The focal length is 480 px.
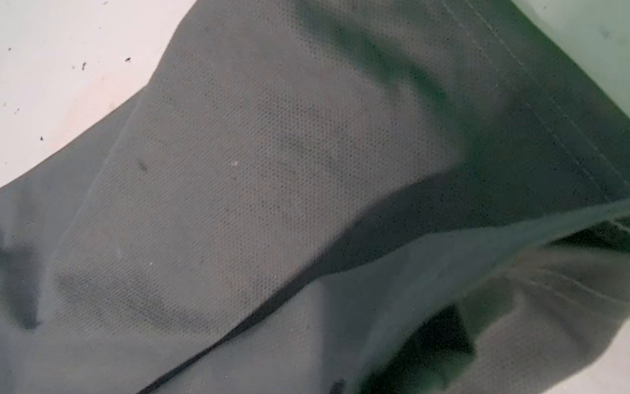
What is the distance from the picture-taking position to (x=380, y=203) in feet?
0.522

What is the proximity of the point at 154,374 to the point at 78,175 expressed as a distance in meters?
0.101

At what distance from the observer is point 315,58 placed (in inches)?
6.47

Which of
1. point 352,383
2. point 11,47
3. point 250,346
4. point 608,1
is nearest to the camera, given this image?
point 352,383

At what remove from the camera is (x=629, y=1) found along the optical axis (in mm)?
138

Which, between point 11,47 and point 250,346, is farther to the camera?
point 11,47

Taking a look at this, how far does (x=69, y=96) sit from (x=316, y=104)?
0.175 m

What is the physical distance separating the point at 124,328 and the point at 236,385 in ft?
0.177

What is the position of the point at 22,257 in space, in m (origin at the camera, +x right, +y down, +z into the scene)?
(-0.140, 0.025, 0.252)

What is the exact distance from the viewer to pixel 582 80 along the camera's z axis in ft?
0.462

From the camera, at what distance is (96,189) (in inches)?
8.35

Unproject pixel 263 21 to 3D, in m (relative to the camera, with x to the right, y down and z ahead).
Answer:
(-0.018, -0.060, 0.171)

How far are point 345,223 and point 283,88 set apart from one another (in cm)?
4.9

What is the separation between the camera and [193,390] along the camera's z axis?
18.9 cm

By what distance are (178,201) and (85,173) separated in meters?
0.079

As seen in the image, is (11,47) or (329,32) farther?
(11,47)

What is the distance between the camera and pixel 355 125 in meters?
0.161

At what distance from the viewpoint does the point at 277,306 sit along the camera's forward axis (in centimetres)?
17.6

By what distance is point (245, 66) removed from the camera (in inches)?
6.90

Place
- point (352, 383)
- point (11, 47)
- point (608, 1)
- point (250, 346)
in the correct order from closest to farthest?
point (352, 383)
point (608, 1)
point (250, 346)
point (11, 47)

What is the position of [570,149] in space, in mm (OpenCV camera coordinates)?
(75, -13, 137)

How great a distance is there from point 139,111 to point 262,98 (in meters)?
0.058
